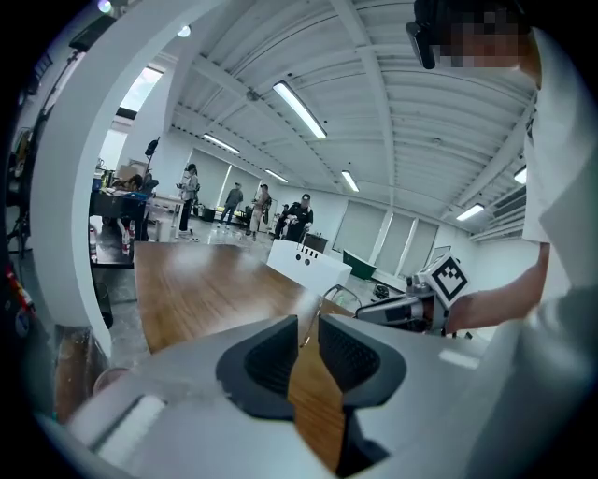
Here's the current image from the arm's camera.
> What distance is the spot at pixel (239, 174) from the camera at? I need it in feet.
15.3 feet
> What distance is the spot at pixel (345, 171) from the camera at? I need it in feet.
10.1 feet
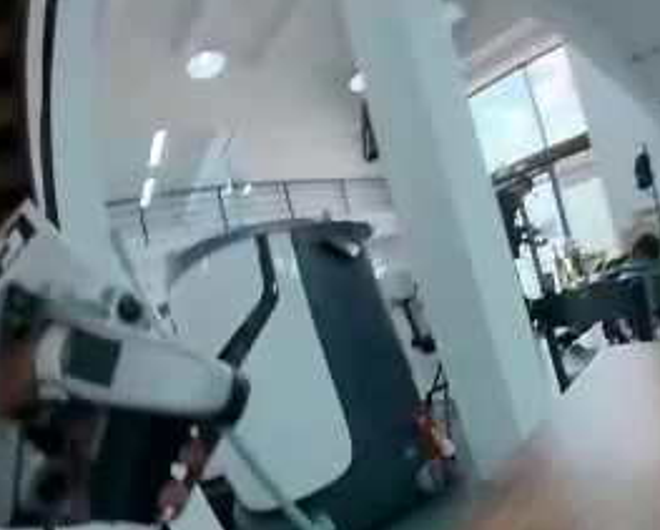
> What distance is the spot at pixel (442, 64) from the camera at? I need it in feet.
3.8 feet
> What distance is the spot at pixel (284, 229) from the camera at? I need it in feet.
4.3 feet
